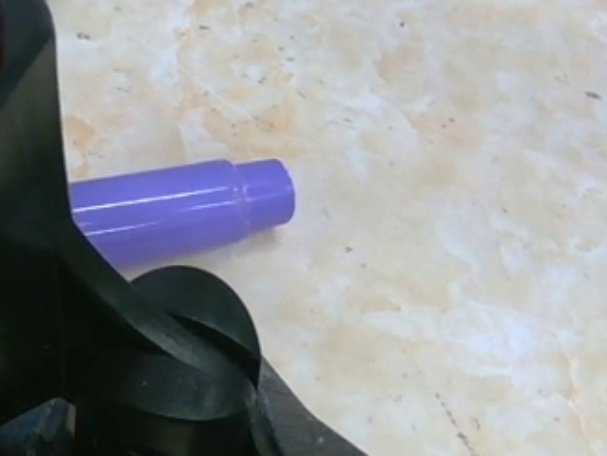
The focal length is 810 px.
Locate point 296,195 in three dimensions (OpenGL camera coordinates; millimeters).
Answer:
(-4, 13, -329)

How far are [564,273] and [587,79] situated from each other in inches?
4.69

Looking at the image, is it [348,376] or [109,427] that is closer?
[109,427]

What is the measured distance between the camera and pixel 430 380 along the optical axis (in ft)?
0.96

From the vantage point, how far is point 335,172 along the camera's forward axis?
0.34m

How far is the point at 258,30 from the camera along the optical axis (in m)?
0.38

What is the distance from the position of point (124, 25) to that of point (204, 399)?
0.30m

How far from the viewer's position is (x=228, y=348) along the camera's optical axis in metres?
0.12

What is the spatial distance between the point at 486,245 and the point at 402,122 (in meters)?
0.07

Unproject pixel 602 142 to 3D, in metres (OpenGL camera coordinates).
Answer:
(0.129, 0.037, -0.385)

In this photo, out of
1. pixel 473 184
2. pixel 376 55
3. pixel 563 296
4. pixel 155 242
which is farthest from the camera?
pixel 376 55

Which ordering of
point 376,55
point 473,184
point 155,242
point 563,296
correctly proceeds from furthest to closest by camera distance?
1. point 376,55
2. point 473,184
3. point 563,296
4. point 155,242

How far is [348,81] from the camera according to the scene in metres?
0.38

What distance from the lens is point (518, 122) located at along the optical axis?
38.2cm

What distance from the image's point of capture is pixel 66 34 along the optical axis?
0.35 meters

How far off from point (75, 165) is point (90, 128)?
21 mm

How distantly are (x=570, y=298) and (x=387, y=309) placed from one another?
74 millimetres

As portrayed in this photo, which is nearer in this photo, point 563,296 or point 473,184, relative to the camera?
point 563,296

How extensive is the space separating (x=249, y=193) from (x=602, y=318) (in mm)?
143

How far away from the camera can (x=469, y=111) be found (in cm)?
38.0

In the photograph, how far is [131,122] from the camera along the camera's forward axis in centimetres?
33.3

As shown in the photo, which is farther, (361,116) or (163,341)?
(361,116)

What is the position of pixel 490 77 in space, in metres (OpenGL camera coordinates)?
(0.084, 0.069, -0.396)
